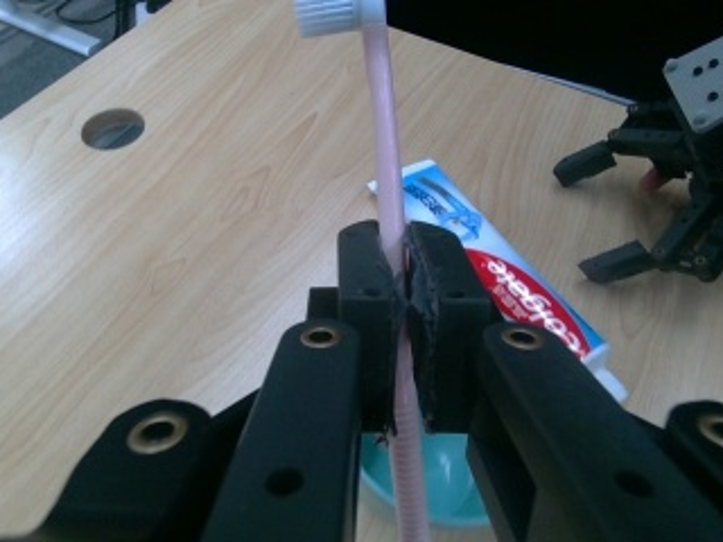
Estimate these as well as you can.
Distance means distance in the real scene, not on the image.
Please estimate how far point (328, 71) lies from point (242, 179). Use a full sentence.
The segment joining point (328, 71) and point (242, 179) has a length of 5.9 in.
How far off is the mug near (448, 484) from whoever took this picture? Use a full sentence.
The z-distance from the camera to the mug near (448, 484) is 9.3 in.
Point (536, 265) is how far from the camera? Tell me briefly.
Point (536, 265) is at a depth of 13.4 in.
What's the camera depth reading for point (328, 71)? Tell me briefly.
Point (328, 71) has a depth from the camera of 17.6 in.
From the viewpoint of this shot, is point (242, 179) under 30 in away? Write 1 for yes and 0 for no.
1
